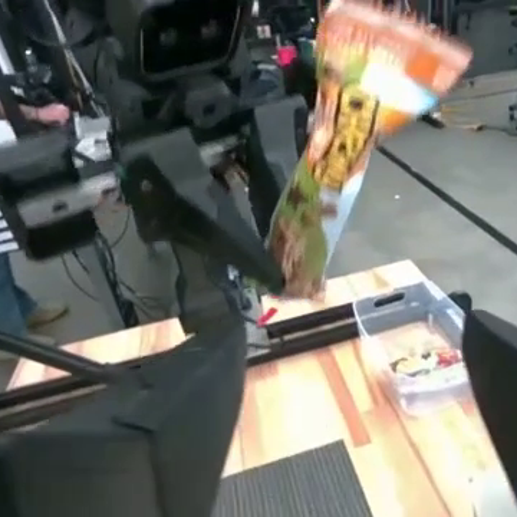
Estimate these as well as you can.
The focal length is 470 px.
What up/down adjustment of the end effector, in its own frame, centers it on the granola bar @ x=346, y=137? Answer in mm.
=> Move 40 millimeters up.
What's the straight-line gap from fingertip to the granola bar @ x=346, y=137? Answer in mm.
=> About 59 millimeters straight-line.
